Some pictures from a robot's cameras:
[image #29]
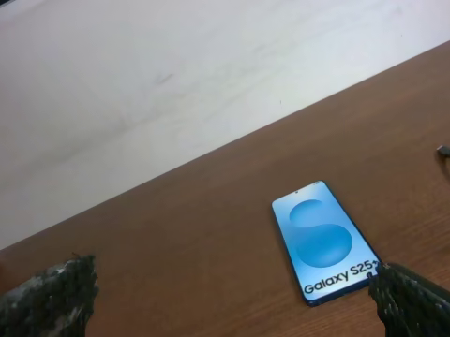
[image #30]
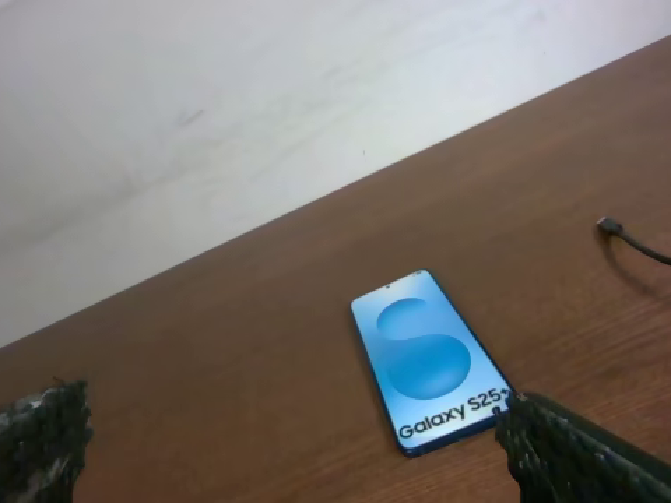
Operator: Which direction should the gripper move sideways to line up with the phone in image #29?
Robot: right
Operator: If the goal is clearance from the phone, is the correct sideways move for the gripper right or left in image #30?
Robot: left
